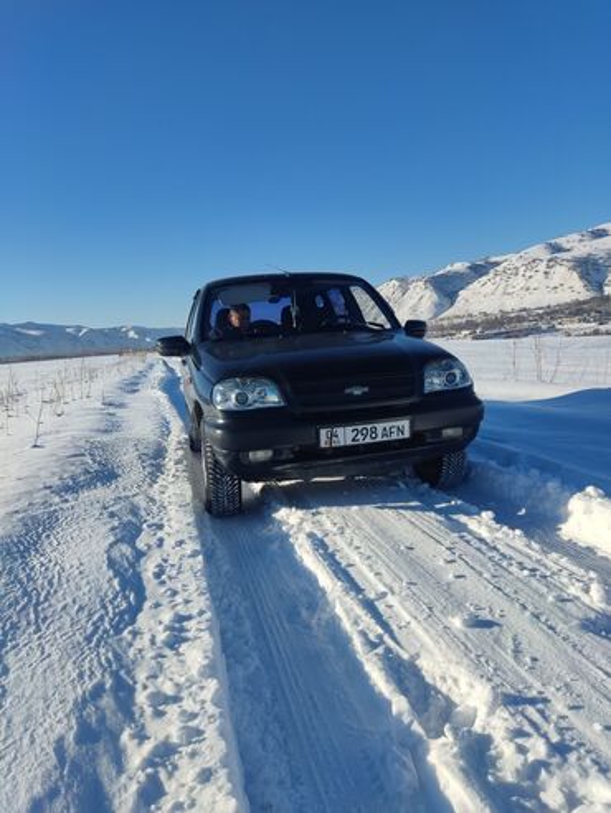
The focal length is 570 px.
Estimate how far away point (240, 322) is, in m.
4.891
